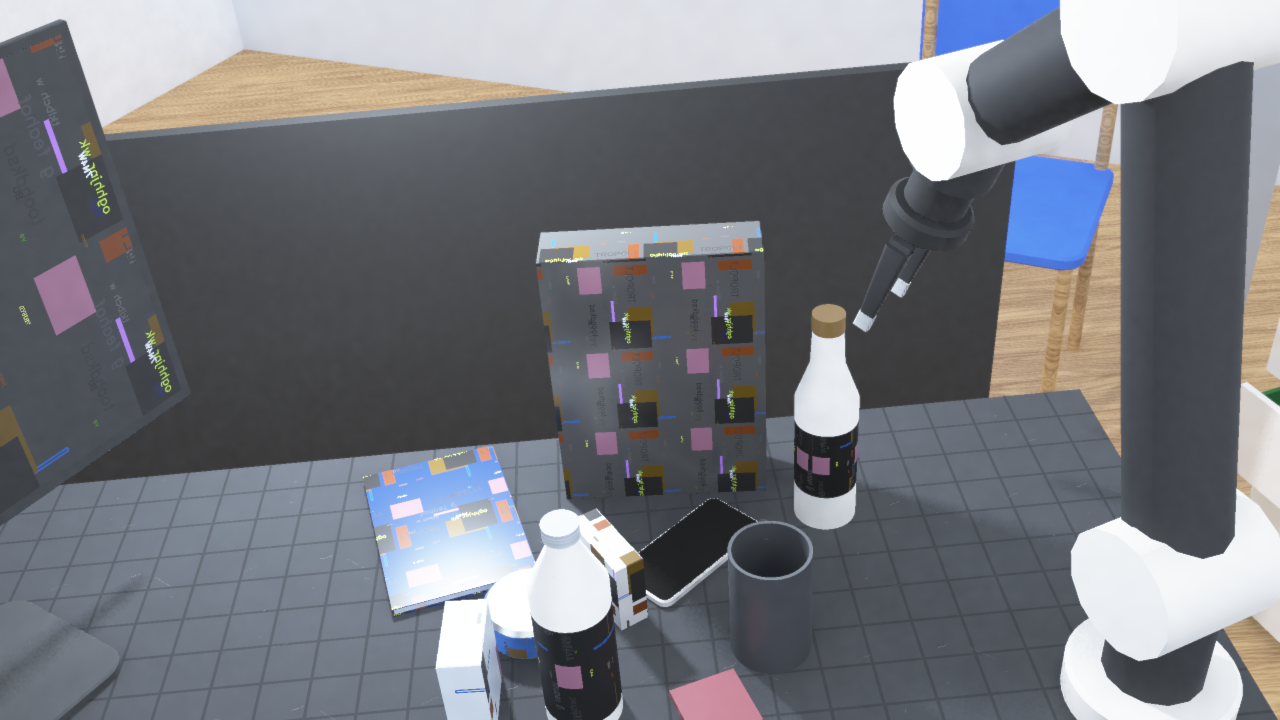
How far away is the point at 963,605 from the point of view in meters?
1.140

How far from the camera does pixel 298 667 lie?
3.713 feet

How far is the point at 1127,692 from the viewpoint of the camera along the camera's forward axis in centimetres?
100.3

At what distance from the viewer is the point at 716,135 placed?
59.76 inches

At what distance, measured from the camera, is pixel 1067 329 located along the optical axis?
299.2 centimetres

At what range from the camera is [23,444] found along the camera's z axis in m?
1.084

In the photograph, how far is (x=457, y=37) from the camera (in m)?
4.435

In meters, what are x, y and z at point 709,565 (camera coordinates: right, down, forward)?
(0.065, 0.193, 1.191)

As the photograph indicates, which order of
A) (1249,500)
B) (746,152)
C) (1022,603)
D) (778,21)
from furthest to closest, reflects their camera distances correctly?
(778,21), (746,152), (1022,603), (1249,500)

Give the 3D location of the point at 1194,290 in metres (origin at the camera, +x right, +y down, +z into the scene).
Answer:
(0.364, -0.046, 0.832)

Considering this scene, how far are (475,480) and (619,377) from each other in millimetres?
215

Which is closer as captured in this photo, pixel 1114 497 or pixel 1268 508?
pixel 1114 497

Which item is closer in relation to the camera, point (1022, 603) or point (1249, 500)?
point (1249, 500)

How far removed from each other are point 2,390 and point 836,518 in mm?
751

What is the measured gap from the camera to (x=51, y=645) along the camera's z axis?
116.0cm

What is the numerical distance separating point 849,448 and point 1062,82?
0.415m

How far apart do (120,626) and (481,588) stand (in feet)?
1.115
